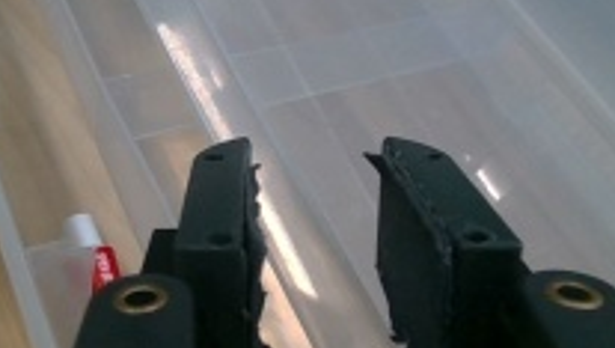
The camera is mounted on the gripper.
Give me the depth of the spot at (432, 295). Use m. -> 0.081 metres
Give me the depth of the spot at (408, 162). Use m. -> 0.096 metres
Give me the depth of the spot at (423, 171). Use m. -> 0.094 metres
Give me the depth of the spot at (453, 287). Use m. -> 0.077 metres
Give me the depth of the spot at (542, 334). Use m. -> 0.067 metres
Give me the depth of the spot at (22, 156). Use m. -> 0.288 metres
